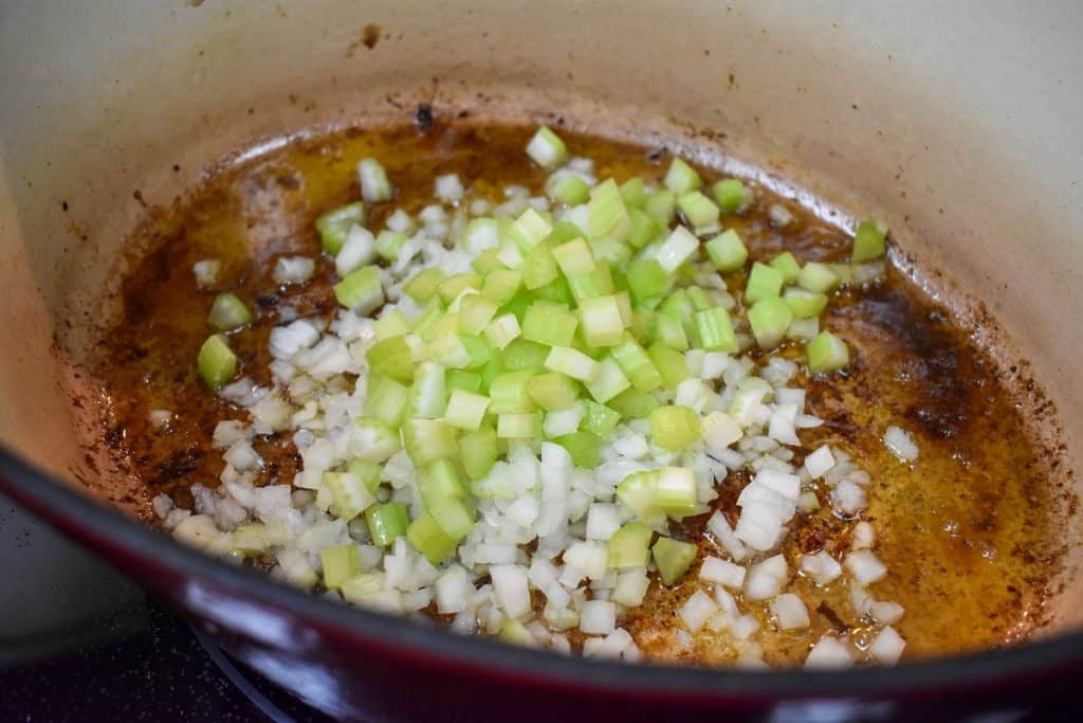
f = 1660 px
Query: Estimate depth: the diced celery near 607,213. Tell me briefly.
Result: The diced celery near 607,213 sits 338 millimetres from the camera.
